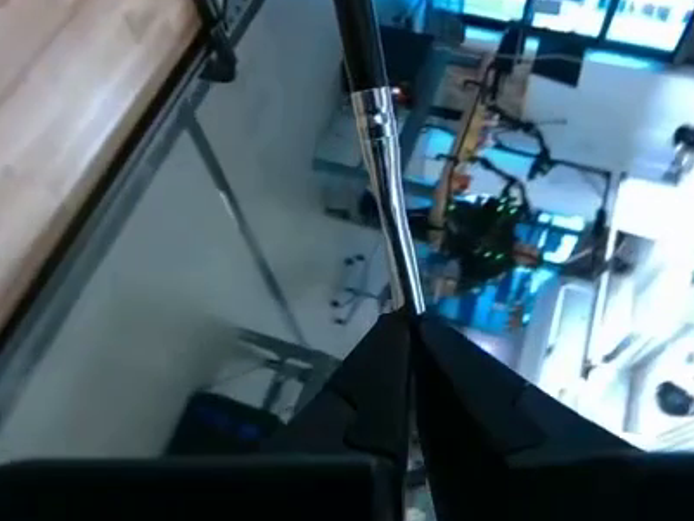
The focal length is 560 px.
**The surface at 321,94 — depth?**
3419 mm, roughly.

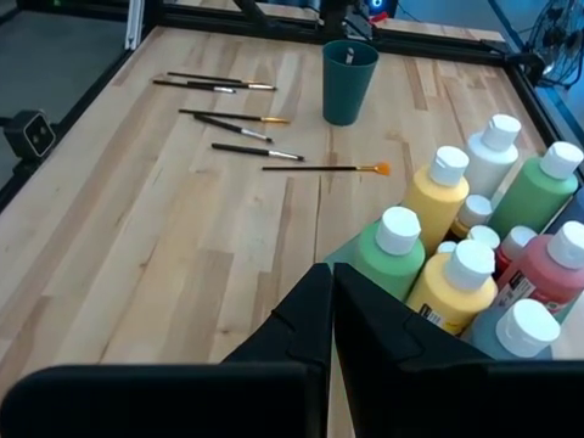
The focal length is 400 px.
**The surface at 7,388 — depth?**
332 mm, roughly.

